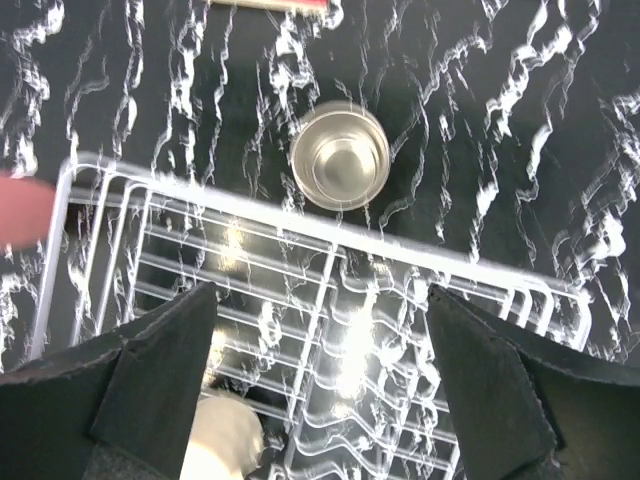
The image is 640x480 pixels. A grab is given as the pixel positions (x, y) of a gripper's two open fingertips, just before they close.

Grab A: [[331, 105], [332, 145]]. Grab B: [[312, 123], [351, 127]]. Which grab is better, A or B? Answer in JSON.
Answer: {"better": "A", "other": "too_narrow"}

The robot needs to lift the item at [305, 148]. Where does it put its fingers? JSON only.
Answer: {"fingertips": [[339, 149], [344, 98]]}

